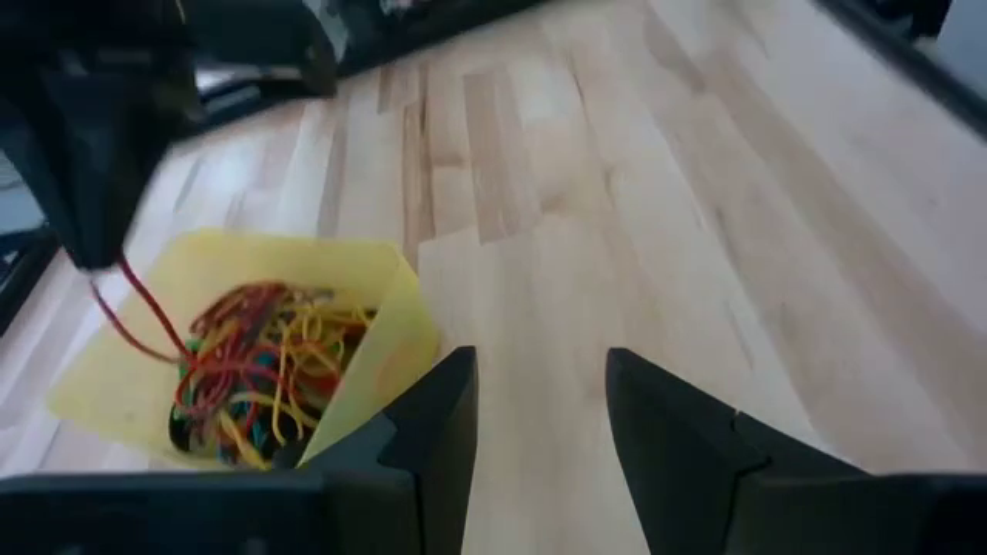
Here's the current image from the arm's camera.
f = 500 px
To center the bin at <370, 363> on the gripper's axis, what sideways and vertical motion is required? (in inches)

2.7 in to the left / 2.2 in down

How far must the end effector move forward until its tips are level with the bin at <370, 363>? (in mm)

103 mm

